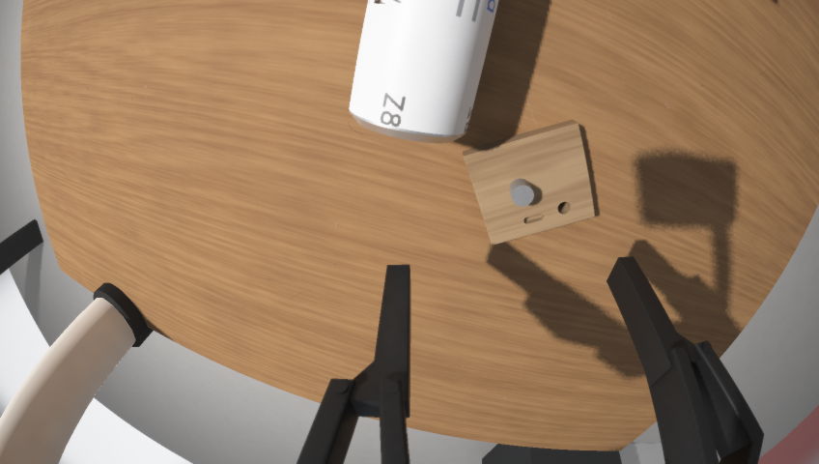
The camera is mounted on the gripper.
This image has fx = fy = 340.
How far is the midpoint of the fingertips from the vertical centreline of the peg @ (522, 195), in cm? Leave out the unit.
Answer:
2.1
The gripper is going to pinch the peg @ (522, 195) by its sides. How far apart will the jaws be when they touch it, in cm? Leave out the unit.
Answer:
1.1
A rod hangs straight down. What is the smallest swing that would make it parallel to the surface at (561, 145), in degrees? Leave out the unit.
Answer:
90
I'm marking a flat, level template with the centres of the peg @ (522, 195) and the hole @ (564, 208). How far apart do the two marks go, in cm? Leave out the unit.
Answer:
2.8
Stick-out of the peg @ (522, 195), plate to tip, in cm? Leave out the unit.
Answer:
1.0
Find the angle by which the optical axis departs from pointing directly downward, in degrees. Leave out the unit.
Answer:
29
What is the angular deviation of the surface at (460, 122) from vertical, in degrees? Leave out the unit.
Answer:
31
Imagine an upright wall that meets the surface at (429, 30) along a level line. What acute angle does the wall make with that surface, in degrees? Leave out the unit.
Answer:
83
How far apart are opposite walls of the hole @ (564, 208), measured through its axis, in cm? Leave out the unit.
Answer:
0.7
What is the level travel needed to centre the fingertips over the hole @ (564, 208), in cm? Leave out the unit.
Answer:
3.3
